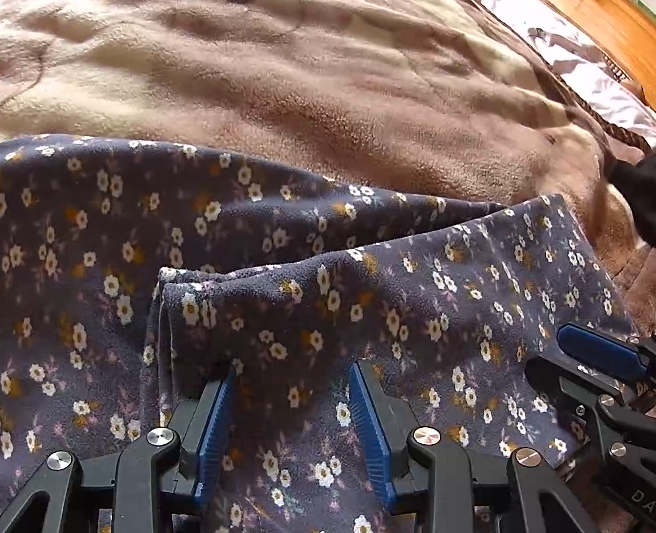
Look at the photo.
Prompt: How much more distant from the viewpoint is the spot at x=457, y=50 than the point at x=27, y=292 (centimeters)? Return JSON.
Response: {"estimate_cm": 27.9}

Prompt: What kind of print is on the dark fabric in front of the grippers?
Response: floral

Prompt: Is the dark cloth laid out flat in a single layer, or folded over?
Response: folded over

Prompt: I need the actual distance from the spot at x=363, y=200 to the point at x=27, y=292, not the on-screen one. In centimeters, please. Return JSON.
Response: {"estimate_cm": 15.6}

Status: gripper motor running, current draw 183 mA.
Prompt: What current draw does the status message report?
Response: 183 mA

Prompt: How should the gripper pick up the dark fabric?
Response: Pinch a folded edge gently between the fingers and lift slowly so it doesn't slip or bunch up.

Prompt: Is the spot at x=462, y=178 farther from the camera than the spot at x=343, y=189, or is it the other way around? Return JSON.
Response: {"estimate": "spot at x=462, y=178"}

